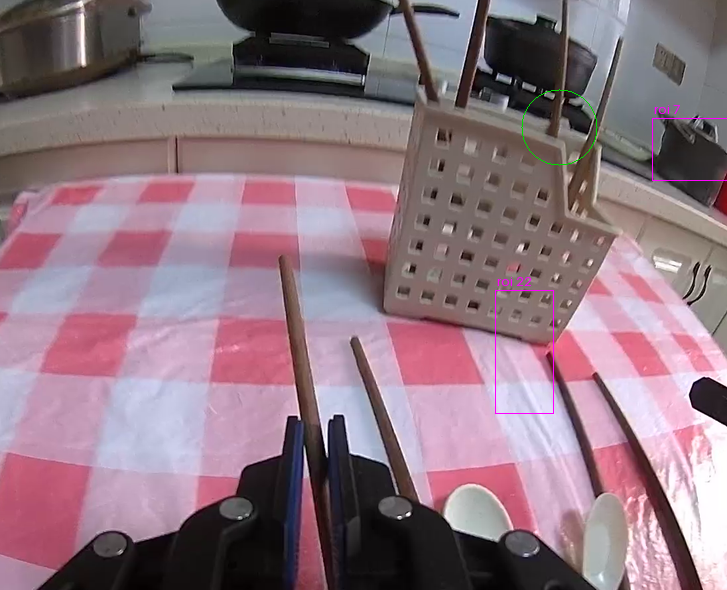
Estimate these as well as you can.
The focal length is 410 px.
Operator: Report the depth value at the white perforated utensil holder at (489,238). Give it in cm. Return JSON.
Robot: {"result_cm": 24.6}
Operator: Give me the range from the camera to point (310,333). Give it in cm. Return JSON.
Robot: {"result_cm": 26.0}
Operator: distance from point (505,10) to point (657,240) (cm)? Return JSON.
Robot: {"result_cm": 69.1}
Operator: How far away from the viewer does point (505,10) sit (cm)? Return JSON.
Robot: {"result_cm": 84.1}
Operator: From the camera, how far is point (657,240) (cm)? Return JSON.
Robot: {"result_cm": 63.1}
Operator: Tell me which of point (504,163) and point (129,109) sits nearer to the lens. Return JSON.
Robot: {"result": "point (504,163)"}
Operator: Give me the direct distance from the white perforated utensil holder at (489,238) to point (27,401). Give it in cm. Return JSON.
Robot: {"result_cm": 29.5}
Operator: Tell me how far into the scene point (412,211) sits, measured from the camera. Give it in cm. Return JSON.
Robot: {"result_cm": 24.1}
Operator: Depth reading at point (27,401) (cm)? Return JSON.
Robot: {"result_cm": 17.0}
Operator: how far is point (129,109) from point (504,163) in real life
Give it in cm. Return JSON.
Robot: {"result_cm": 37.7}
